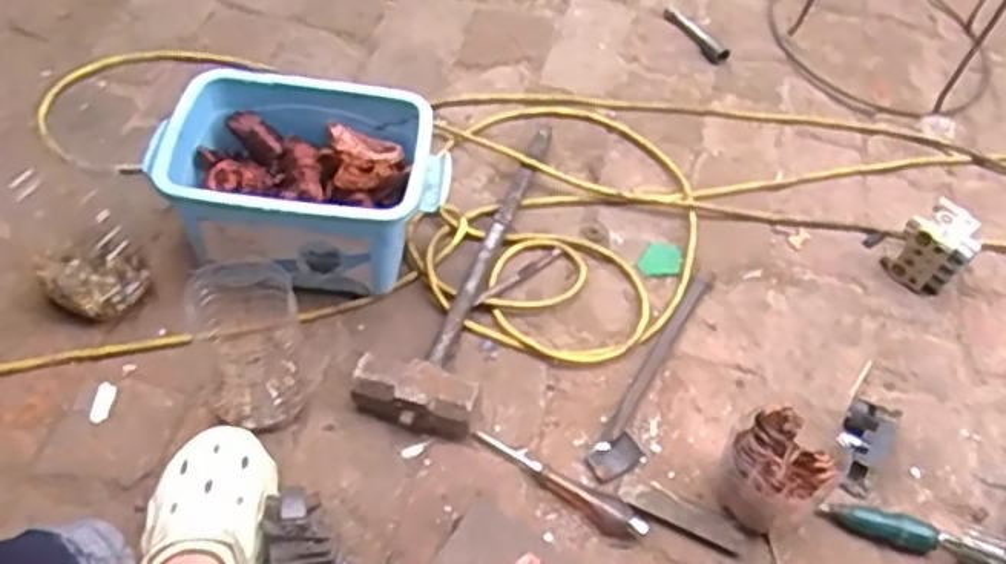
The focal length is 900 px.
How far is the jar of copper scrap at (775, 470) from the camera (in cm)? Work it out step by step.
Endpoints: (818, 428), (737, 522)
True size ≈ 12.0 cm
Apparent size = sqrt((818 - 737)^2 + (522 - 428)^2) = 124 px
Distance = focal length * true size / apparent size = 900 * 12.0 / 124 = 87.1 cm
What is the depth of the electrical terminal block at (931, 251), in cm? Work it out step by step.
Endpoints: (966, 210), (901, 284)
True size ≈ 11.9 cm
Apparent size = sqrt((966 - 901)^2 + (284 - 210)^2) = 98 px
Distance = focal length * true size / apparent size = 900 * 11.9 / 98 = 109.3 cm
